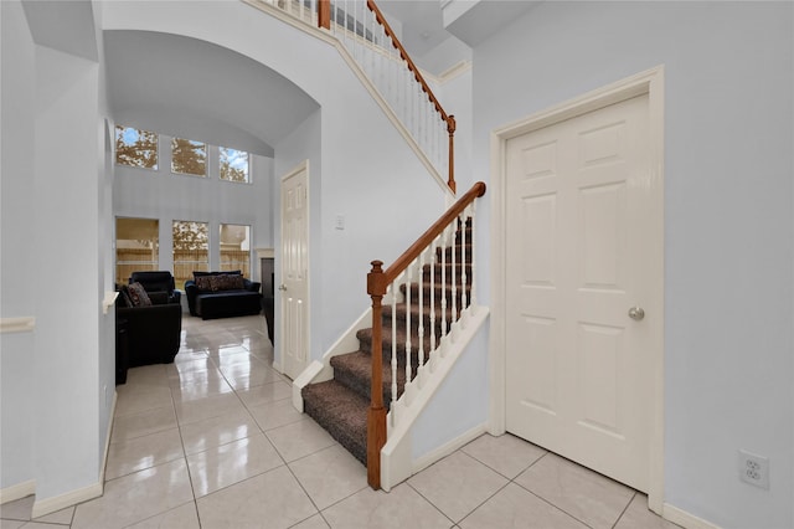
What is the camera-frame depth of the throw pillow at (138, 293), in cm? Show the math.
Edge pixels: (134, 282), (143, 306)
Real span across the view ≈ 30.4 cm
Span in the image = √((143 − 134)² + (306 − 282)²) = 26 px
Focal length ≈ 340 px
Distance from the camera = focal length × real span / span in the image = 340 × 30.4 / 26 = 397.5 cm
